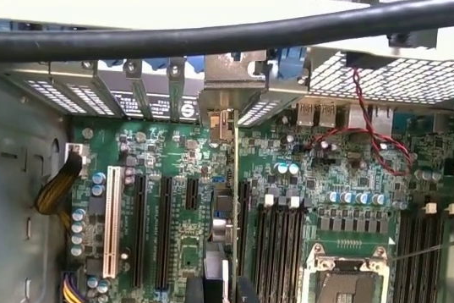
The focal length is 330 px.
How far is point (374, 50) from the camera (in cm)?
12.0
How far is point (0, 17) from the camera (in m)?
0.11
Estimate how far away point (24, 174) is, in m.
0.20
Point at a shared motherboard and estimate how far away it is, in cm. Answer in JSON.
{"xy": [330, 217], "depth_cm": 27.5}
